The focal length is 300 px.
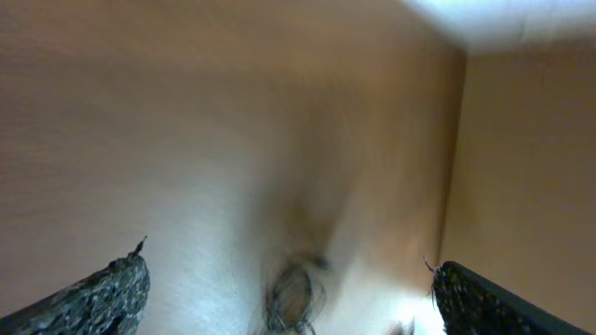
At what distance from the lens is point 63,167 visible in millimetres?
171

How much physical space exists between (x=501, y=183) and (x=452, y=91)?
1.050 ft

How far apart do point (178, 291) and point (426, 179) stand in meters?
0.653

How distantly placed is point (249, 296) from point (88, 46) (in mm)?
250

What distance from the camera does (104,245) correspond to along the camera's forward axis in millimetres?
193

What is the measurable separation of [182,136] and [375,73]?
330 millimetres

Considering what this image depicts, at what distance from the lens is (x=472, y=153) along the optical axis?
0.930 m

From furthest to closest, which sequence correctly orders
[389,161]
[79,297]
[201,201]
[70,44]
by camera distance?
[389,161] > [201,201] > [70,44] > [79,297]

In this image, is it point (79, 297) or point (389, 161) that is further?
point (389, 161)

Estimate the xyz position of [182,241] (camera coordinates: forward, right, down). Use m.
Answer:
(0.237, -0.092, 0.058)

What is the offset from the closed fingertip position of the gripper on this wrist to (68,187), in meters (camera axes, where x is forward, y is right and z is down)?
(0.079, -0.133, -0.022)

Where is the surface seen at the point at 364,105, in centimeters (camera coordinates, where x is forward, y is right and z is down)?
(44.2, 9.6, -9.1)

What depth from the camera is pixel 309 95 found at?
338 mm

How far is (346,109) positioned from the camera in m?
0.405

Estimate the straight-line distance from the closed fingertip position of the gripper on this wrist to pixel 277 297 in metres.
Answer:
0.272

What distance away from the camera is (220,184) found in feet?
0.850

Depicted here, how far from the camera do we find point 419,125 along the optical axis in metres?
0.644

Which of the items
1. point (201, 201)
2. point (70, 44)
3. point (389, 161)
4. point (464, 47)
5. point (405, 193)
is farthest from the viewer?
point (464, 47)

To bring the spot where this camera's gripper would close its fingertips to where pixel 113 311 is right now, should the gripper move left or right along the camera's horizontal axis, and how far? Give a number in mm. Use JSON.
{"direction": "left", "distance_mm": 48}

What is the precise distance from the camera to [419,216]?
2.415 ft

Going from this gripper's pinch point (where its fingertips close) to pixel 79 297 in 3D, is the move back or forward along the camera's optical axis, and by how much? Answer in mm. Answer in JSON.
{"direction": "back", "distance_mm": 29}

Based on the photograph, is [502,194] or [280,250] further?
[502,194]

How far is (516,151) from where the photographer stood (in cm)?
85.7

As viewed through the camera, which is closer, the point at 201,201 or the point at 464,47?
the point at 201,201

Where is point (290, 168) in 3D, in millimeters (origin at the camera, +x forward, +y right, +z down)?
(328, -10, 1)

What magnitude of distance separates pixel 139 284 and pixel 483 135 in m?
1.025

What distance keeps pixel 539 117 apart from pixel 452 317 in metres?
0.968
